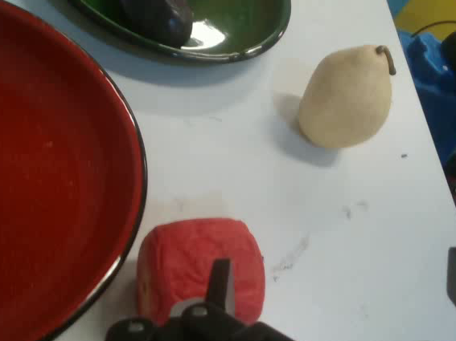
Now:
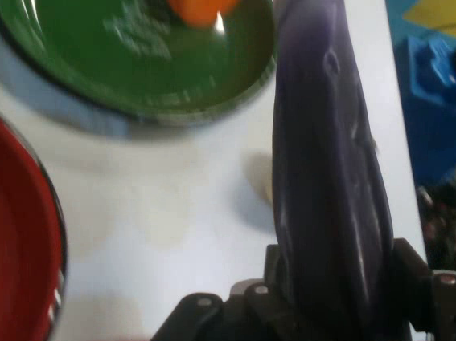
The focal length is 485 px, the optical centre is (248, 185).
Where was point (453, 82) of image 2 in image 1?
[446, 69]
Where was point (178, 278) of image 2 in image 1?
[231, 190]
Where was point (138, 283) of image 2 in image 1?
[198, 192]
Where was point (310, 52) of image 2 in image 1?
out of view
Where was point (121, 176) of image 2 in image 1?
[172, 107]
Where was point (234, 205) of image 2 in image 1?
[271, 134]
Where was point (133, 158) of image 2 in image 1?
[179, 93]
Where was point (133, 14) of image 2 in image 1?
out of view
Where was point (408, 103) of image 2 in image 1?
hidden
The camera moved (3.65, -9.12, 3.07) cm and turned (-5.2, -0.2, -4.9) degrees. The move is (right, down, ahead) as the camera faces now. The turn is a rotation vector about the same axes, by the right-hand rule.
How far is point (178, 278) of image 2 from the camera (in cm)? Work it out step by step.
In image 1: (231, 190)
Lens distortion: small
With the camera's turn undone = (231, 190) rotated by (5.2, 0.2, 4.9) degrees = (234, 145)
Shift in y = 145 − 278 = -133 px
Pixels from centre = 145 − 185 = -40 px
Depth = (focal length × move down − pixels from centre × move ahead) ÷ shift = (485 × (-9.12) − (-40) × 3.07) ÷ (-133) = (-4423.2 − (-122.8)) ÷ (-133) = -4300.4 ÷ (-133) = 32.3 cm
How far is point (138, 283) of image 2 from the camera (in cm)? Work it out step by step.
In image 1: (198, 192)
Lens distortion: small
With the camera's turn undone = (198, 192) rotated by (5.2, 0.2, 4.9) degrees = (201, 144)
Shift in y = 144 − 283 = -139 px
Pixels from centre = 144 − 185 = -41 px
Depth = (focal length × move down − pixels from centre × move ahead) ÷ shift = (485 × (-9.12) − (-41) × 3.07) ÷ (-139) = (-4423.2 − (-125.87)) ÷ (-139) = -4297.33 ÷ (-139) = 30.9 cm
